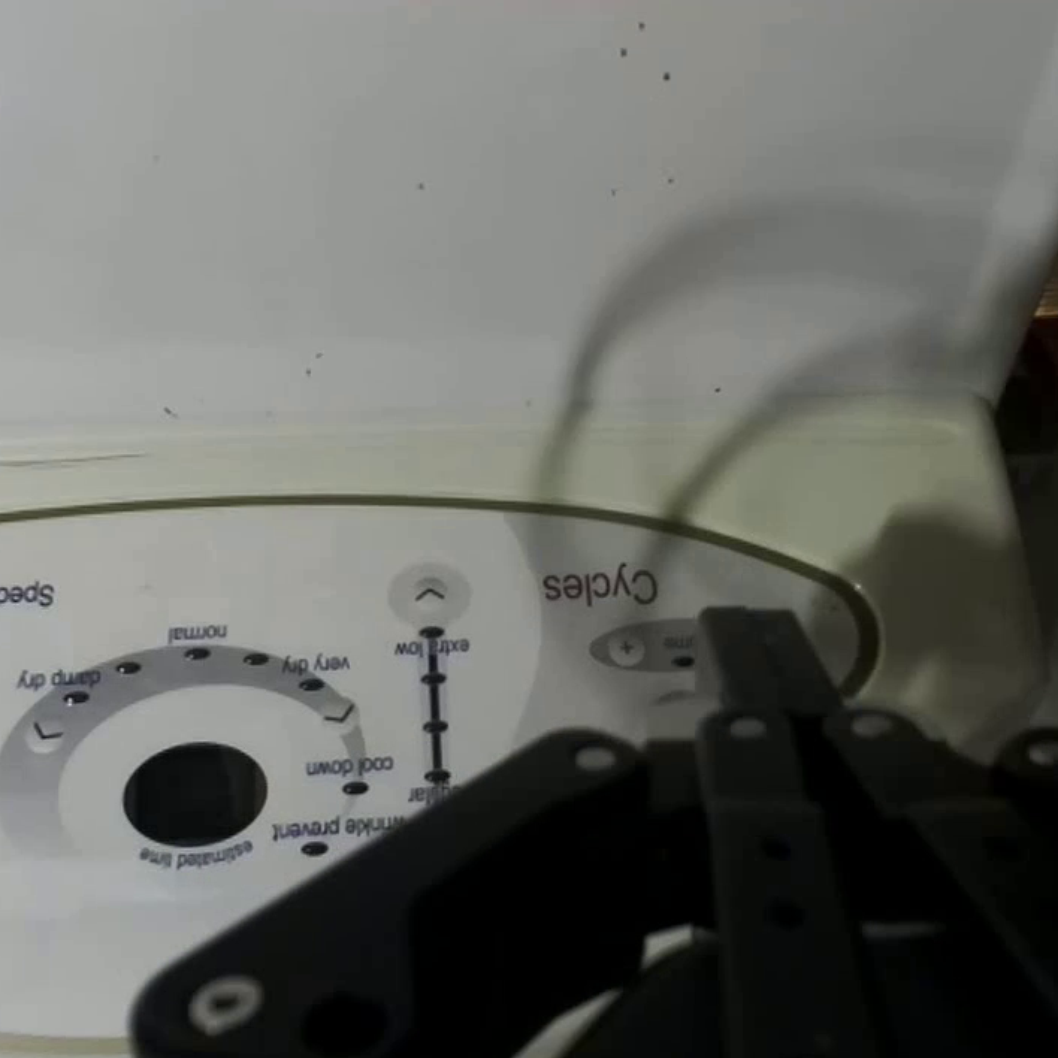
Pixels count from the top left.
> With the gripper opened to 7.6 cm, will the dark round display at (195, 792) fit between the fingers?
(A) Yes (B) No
A
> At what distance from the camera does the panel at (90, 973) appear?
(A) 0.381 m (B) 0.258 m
B
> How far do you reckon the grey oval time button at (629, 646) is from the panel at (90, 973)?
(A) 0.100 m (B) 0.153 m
B
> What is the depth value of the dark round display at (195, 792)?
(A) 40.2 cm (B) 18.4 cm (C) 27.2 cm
C
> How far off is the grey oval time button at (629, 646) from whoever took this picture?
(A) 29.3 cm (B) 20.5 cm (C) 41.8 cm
A
